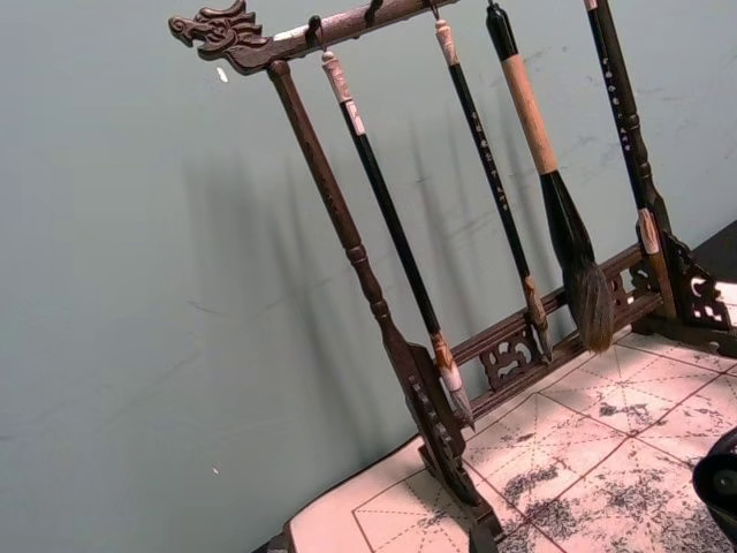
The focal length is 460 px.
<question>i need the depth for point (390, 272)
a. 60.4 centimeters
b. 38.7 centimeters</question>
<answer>b</answer>
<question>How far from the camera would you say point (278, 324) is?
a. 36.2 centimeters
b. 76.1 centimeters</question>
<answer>a</answer>
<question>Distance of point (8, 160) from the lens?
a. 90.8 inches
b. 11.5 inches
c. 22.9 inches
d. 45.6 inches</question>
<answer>b</answer>
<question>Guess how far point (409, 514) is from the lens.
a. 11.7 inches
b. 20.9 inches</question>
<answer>a</answer>
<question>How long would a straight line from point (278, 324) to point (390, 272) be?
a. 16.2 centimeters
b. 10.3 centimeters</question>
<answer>b</answer>
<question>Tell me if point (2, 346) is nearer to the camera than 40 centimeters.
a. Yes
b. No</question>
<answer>a</answer>
